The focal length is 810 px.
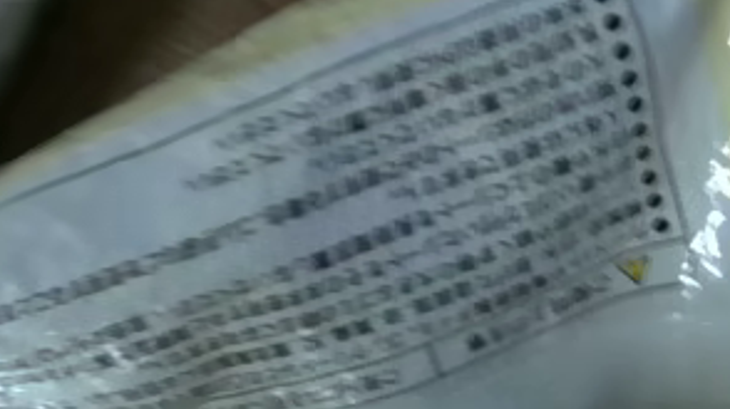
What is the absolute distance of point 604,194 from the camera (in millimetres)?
92

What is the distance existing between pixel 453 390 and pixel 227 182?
0.037 meters

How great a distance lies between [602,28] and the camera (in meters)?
0.088

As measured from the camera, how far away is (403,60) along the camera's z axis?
8.7 centimetres

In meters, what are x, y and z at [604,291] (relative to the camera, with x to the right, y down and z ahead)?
(0.029, 0.010, 0.096)

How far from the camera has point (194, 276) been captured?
0.090 metres

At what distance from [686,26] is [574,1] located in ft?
0.044

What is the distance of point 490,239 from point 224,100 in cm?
3.3

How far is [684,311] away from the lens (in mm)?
96

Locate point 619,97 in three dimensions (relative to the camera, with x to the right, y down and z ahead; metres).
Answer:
(0.029, -0.012, 0.090)

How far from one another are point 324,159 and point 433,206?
0.043 ft

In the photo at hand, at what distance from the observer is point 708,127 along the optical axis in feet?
0.301

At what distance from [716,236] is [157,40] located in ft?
0.265

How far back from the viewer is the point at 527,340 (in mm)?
97

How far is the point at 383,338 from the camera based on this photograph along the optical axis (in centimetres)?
9.4

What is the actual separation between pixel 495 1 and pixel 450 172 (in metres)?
0.019

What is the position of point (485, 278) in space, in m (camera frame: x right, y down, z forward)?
(0.014, 0.009, 0.093)

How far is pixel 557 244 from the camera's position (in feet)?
0.305
